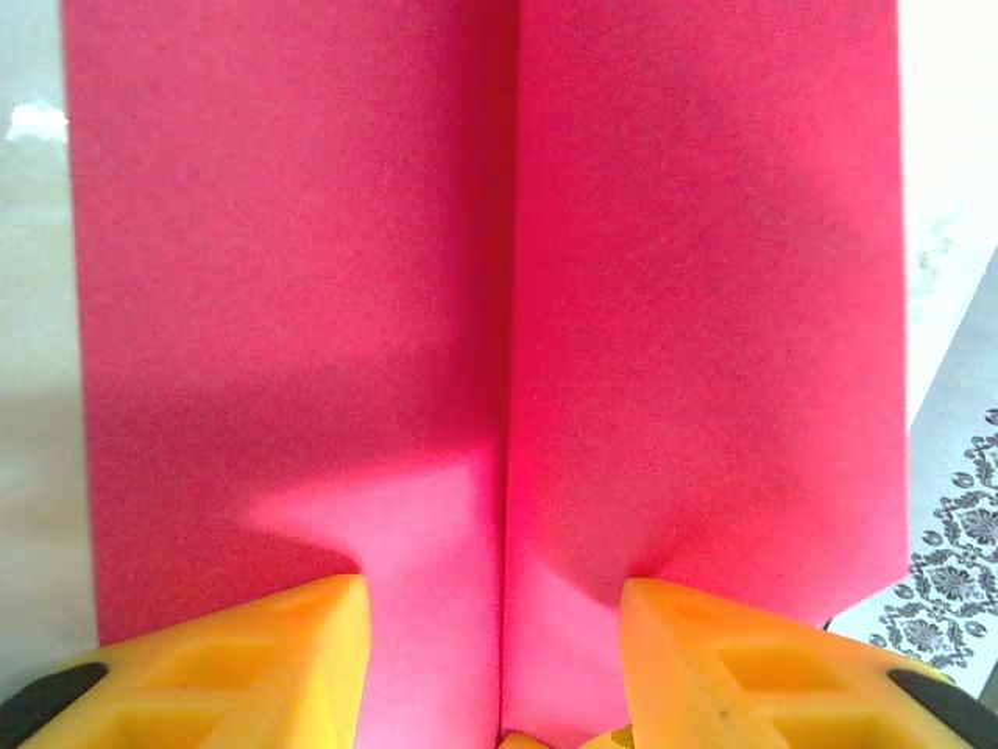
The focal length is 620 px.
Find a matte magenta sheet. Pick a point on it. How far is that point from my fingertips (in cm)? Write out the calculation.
Where the fingertips would meet: pixel (494, 603), depth ≈ 9.4 cm
Matte magenta sheet: pixel (292, 167), depth ≈ 6.1 cm
Forward = object depth − fingertip depth = 6.1 − 9.4 = -3.3 cm
Right of the fingertips ≈ -2.0 cm
Down from the fingertips ≈ -5.5 cm
Total distance = √(forward² + right² + down²) = √((-3.3)² + (-2.0)² + (-5.5)²) = 6.7 cm
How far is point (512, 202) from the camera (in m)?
0.09
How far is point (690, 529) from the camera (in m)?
0.09
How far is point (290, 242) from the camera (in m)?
0.06
